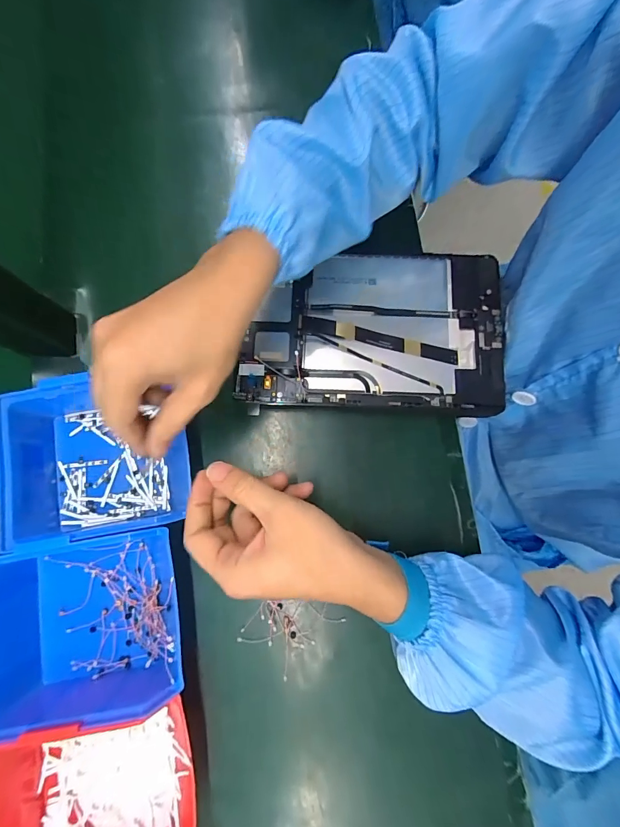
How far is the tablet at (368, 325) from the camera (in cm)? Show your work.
Edges: (241, 344), (502, 347)
True size ≈ 24.0 cm
Size in the image = √((502 - 241)² + (347 - 344)²) = 261 px
Focal length ≈ 370 px
Distance = focal length · true size / size in the image = 370 · 24.0 / 261 = 34.0 cm
